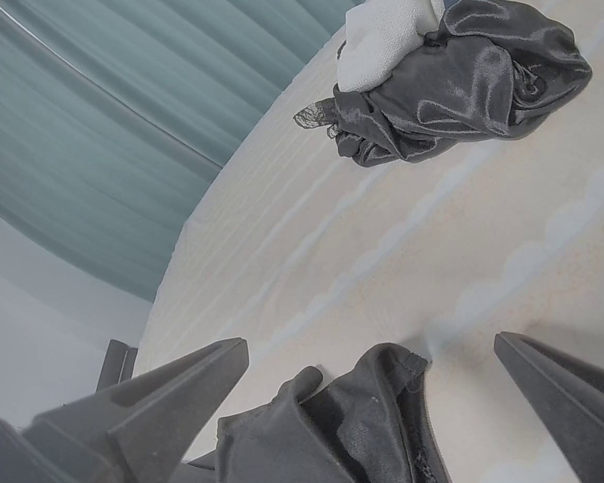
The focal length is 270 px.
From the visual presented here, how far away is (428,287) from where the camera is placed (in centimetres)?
14.3

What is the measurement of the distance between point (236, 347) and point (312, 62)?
42.27 inches

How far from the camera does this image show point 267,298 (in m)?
0.302

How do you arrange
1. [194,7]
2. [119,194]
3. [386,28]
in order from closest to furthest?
[386,28] → [194,7] → [119,194]

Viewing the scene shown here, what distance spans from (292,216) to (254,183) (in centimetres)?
28.3

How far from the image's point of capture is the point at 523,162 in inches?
4.53

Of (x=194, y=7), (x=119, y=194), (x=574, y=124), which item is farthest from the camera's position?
(x=119, y=194)

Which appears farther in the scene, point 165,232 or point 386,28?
point 165,232

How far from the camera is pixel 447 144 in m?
0.165

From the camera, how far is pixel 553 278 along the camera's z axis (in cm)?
8.6

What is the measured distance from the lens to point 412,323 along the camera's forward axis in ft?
0.467

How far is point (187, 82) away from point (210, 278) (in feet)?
4.183

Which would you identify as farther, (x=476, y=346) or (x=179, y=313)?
(x=179, y=313)

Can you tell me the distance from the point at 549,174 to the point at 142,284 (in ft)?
9.104

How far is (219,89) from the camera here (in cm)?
133.8

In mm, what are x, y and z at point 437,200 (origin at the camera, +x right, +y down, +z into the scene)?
(88, -26, 161)

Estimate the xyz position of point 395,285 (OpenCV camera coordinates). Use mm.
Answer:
(58, 29, 163)

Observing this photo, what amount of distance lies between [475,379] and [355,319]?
0.297ft

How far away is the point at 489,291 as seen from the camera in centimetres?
11.1

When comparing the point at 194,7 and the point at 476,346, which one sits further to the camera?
the point at 194,7

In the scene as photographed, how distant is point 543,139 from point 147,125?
181.4 centimetres

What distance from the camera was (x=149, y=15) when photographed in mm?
1040

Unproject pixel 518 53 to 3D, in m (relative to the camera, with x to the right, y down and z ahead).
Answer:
(0.131, -0.117, 0.108)
